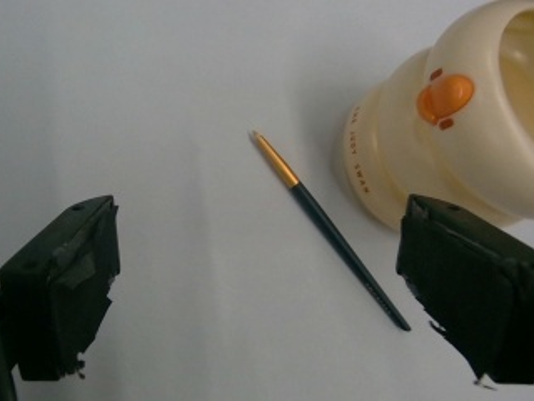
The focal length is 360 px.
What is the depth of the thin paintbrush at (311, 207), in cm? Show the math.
Physical size ≈ 15.0 cm
Endpoints: (253, 132), (406, 330)
Size in the image = √((406 − 253)² + (330 − 132)²) = 250 px
Depth = focal length × physical size ÷ size in the image = 360 × 15.0 ÷ 250 = 21.6 cm
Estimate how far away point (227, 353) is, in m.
0.191
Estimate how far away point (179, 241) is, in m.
0.196
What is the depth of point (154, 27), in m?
0.219
